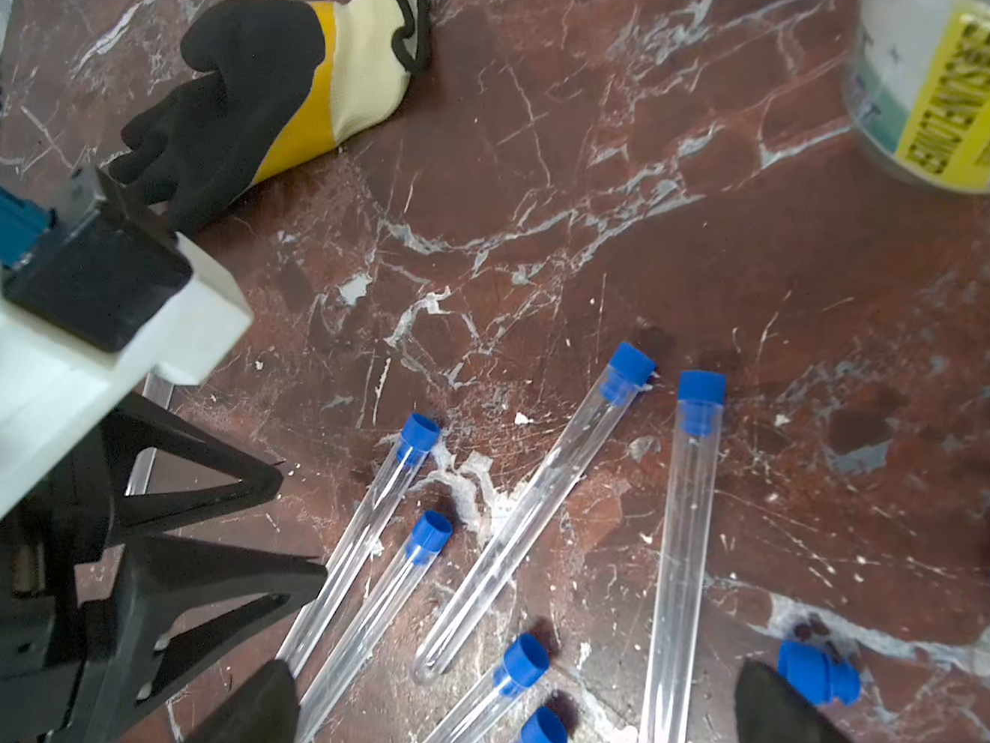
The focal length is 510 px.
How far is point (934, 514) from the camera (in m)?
0.155
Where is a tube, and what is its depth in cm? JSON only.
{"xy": [625, 376], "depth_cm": 18.9}
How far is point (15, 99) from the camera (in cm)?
48.9
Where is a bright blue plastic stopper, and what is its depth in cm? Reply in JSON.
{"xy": [824, 679], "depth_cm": 15.2}
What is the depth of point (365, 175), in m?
0.274
